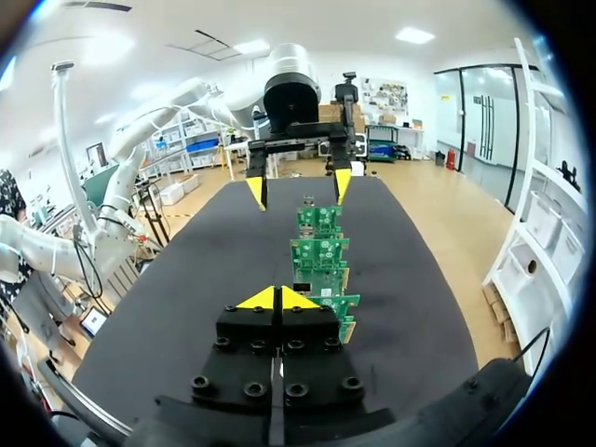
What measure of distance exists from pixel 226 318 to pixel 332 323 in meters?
0.048

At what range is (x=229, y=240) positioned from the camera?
48.2 cm

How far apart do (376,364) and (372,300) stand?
116 mm

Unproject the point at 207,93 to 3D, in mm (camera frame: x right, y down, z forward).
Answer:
(-271, -428, 545)

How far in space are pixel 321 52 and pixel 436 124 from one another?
3141 mm

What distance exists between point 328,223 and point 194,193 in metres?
3.344

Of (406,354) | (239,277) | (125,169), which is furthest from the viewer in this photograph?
(125,169)

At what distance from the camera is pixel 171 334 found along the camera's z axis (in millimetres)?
247

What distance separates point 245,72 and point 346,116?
2.986 m

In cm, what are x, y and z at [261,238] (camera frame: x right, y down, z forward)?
(-5.9, 5.4, 47.7)

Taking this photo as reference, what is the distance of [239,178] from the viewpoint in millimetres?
3363

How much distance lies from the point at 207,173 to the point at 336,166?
4.429 metres

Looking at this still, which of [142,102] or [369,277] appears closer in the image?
[369,277]

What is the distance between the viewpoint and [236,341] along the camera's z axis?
0.072 m

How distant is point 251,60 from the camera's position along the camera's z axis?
335.3 cm

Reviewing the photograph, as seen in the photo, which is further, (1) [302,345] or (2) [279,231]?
(2) [279,231]

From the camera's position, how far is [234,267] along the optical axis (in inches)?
15.54

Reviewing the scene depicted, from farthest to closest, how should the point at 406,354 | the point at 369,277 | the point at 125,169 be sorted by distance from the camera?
the point at 125,169 > the point at 369,277 > the point at 406,354

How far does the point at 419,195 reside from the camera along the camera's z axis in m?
2.155

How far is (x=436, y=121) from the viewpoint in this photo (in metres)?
3.262

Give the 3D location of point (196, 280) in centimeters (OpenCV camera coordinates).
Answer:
(-18.6, 13.3, 36.5)

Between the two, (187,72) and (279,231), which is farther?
(187,72)

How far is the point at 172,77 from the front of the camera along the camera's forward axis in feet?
10.697
